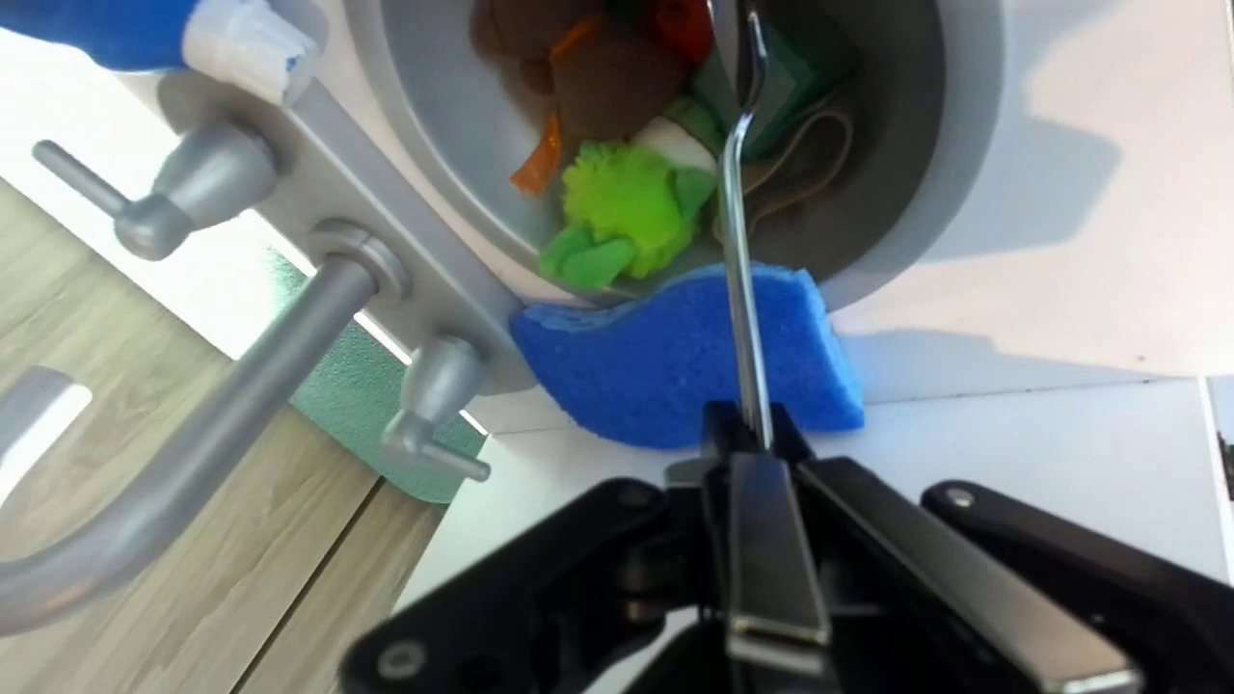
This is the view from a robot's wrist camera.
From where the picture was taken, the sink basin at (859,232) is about eight inches away.
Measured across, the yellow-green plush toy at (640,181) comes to two inches.
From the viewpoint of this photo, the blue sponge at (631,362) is nine inches away.
